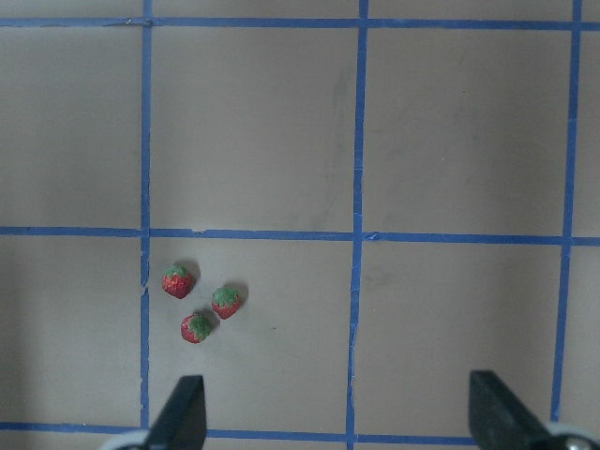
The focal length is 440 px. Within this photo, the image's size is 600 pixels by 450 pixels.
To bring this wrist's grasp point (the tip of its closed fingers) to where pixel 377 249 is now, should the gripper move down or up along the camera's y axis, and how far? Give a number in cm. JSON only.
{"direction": "up", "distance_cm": 3.1}

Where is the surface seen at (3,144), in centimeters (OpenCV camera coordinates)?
(-34.2, -9.4, 49.6)

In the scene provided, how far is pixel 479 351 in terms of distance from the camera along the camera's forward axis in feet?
1.641

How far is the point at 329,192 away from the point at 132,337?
0.933ft

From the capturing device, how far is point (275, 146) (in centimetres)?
49.0

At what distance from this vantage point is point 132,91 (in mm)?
490

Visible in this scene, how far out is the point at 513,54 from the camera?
1.568 feet

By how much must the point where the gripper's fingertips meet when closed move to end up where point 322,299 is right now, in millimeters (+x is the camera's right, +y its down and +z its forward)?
(12, 26, 340)

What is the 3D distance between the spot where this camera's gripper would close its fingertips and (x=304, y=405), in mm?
379

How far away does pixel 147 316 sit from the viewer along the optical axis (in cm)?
50.6

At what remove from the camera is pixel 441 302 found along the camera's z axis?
0.498 m

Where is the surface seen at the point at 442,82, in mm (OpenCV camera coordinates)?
(156, -159, 482)

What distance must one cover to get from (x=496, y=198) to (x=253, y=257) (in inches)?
11.11

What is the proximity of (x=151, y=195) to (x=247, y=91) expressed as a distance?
160 millimetres

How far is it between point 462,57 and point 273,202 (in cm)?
26.4

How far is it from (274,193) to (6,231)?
0.314m

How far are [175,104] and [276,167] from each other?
0.436 feet

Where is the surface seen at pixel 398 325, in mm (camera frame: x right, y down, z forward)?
(112, 114, 500)

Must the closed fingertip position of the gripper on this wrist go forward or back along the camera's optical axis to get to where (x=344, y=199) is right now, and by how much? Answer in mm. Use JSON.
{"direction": "forward", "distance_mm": 332}

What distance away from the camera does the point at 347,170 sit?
49.1cm

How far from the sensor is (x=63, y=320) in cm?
50.7

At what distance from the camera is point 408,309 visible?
49.9 centimetres
